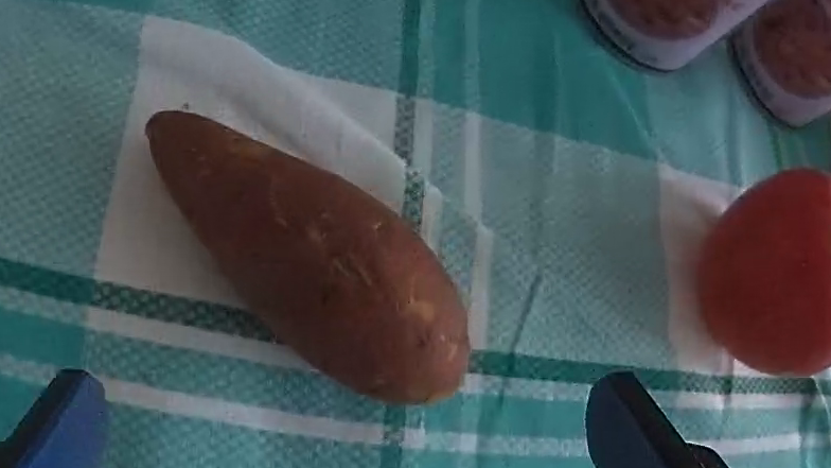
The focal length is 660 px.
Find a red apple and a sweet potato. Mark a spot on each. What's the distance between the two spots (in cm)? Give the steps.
Red apple: pixel (791, 273), depth ≈ 15.9 cm
Sweet potato: pixel (338, 278), depth ≈ 13.4 cm
Gap in the image plane ≈ 13.2 cm
Depth gap = 15.9 - 13.4 = 2.5 cm
Distance = √(gap in the image plane² + depth gap²) = √(13.2² + 2.5²) = 13.4 cm
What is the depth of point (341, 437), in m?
0.153
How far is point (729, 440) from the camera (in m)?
0.184
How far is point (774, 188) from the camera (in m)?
0.169
